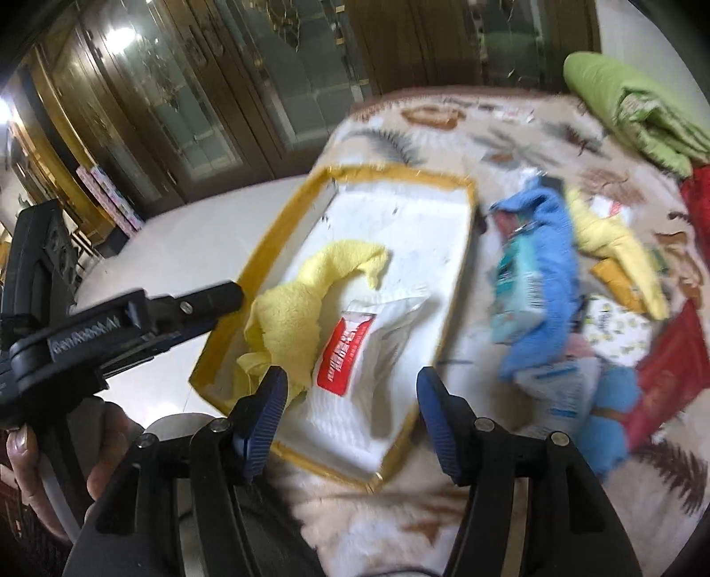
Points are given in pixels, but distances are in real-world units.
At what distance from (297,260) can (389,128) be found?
1.067ft

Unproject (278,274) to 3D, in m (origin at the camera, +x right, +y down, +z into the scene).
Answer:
(-0.079, -0.027, 0.287)

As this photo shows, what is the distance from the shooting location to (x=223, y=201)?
56.64 inches

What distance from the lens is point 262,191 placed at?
1344 mm

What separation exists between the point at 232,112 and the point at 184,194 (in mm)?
821

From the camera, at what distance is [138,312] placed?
0.08m

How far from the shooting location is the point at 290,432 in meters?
0.19

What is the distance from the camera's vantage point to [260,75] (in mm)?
854

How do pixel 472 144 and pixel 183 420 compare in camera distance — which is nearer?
pixel 183 420

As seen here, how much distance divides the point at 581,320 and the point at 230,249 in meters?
1.23

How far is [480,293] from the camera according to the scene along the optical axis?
221 mm

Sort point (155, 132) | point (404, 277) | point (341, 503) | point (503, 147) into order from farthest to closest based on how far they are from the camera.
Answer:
point (155, 132), point (503, 147), point (404, 277), point (341, 503)

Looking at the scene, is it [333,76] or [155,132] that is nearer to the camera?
[333,76]

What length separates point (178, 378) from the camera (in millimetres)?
835

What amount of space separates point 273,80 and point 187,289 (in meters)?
1.02

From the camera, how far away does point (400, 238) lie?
0.27m

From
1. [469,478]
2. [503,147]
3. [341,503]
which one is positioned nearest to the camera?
[469,478]

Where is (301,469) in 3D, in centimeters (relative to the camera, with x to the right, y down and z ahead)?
(-4.1, 13.4, 18.5)

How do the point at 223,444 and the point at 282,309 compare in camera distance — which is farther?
the point at 282,309

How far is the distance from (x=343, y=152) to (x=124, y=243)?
7.913ft

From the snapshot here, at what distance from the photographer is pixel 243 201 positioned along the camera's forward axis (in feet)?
4.43

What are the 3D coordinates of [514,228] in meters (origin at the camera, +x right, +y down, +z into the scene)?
(0.160, -0.071, 0.229)

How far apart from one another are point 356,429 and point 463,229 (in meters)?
0.21
